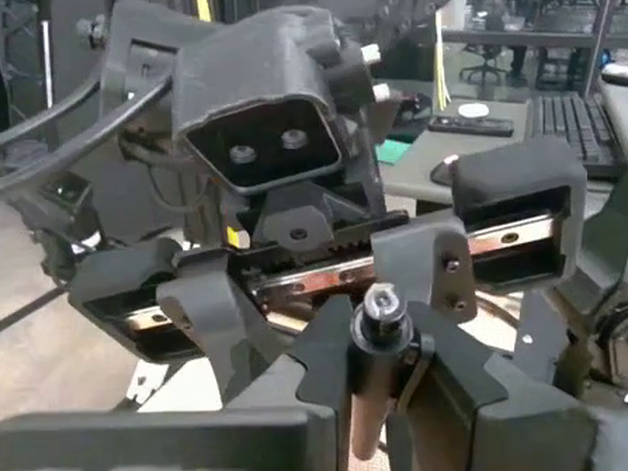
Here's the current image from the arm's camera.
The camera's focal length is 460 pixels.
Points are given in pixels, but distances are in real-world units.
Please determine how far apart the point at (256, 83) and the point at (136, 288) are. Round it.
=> 8 cm
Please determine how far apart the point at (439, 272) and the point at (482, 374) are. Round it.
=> 8 cm
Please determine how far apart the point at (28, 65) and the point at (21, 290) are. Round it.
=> 186 cm
